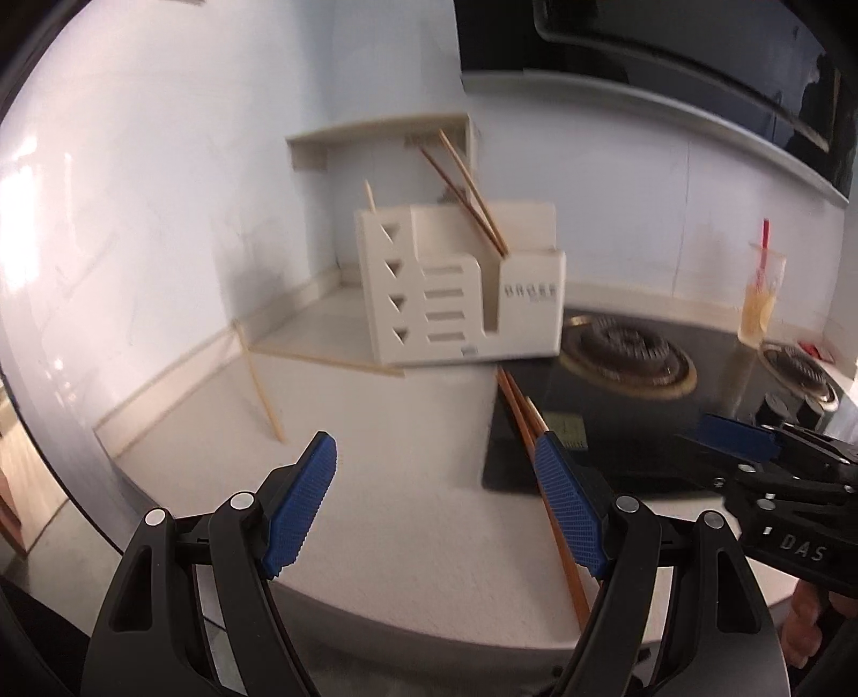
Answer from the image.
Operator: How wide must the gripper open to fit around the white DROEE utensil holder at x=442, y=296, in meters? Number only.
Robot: 0.204
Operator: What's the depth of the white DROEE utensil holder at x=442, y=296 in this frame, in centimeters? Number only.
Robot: 32.1
